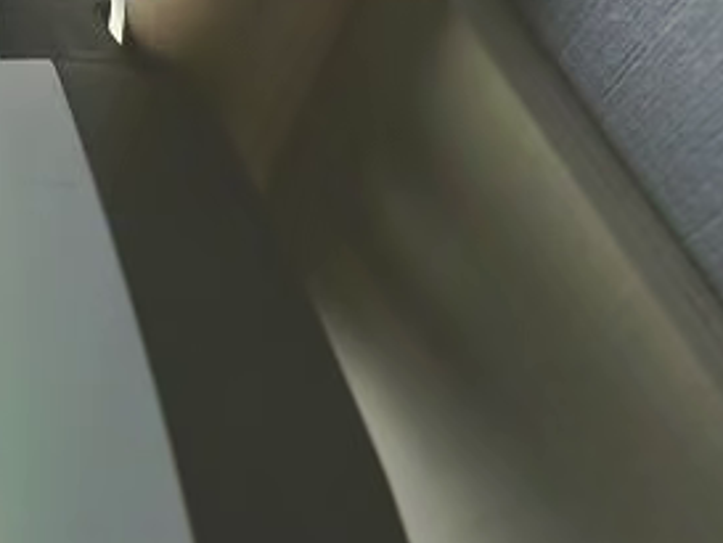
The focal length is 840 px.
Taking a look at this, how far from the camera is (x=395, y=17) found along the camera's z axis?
11.1 centimetres

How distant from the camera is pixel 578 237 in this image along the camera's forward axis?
9.8 centimetres

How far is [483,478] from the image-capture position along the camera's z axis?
13.3cm

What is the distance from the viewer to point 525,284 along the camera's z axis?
0.358 feet

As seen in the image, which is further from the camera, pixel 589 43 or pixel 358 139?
pixel 358 139

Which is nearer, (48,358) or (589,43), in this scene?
(48,358)

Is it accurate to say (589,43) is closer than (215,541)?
No

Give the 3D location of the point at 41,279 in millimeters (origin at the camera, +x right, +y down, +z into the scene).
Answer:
(-24, 1, 60)

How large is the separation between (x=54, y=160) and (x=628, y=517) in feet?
0.262

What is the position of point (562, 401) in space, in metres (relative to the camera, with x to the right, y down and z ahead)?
(0.024, 0.016, 0.111)

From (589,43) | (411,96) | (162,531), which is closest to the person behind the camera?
(162,531)

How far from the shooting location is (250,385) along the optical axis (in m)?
0.062

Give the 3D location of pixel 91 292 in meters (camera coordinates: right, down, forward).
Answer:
(-0.020, 0.002, 0.060)

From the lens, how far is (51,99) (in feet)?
0.229

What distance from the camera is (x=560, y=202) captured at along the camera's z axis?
0.098 m

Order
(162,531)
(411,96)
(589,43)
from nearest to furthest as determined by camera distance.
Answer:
1. (162,531)
2. (589,43)
3. (411,96)

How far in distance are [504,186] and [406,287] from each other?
32mm

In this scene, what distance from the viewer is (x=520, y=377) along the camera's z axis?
11.6 centimetres

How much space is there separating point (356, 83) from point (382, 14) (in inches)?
0.55

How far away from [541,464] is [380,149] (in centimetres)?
4.9

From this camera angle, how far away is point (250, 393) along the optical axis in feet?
0.201
